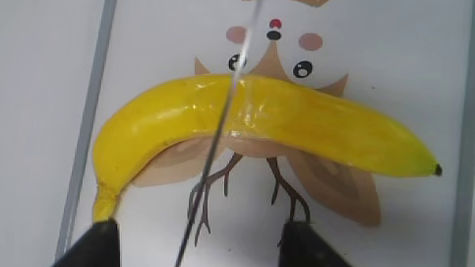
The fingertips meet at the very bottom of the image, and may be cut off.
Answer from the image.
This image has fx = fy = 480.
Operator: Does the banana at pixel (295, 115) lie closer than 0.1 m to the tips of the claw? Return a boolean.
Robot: false
